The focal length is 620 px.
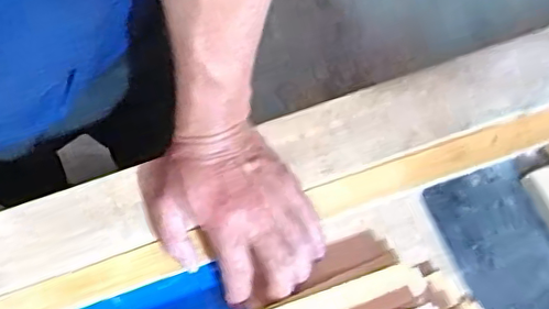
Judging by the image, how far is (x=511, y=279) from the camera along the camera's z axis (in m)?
0.550

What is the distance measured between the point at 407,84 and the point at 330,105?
0.085 m

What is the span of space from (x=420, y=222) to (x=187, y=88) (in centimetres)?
23.6

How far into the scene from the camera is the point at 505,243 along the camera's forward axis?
556 millimetres

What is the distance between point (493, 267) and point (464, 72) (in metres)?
0.170

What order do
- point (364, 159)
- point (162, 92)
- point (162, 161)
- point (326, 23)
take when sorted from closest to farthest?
point (162, 161), point (364, 159), point (162, 92), point (326, 23)

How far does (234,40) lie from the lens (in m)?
0.410

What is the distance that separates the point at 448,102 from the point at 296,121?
0.134 m

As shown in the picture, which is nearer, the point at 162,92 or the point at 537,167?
the point at 537,167

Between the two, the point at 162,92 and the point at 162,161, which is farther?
the point at 162,92

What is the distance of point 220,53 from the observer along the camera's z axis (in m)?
0.415

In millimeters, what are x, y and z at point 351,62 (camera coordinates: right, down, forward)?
(160, -208, 1492)

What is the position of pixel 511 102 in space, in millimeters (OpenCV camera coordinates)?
(191, -42, 583)

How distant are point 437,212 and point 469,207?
25 millimetres

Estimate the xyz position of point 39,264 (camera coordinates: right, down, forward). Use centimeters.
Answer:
(-18.9, 8.9, 47.0)

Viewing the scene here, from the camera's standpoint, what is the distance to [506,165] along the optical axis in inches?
22.85

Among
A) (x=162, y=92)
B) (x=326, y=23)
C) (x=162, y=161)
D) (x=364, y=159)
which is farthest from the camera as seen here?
(x=326, y=23)

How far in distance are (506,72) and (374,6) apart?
47.67 inches

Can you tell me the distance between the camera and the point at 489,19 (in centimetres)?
159.8

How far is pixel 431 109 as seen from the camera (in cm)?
56.9

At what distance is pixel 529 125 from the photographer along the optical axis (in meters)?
0.594

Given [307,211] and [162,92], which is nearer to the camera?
[307,211]

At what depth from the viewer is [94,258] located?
18.85 inches
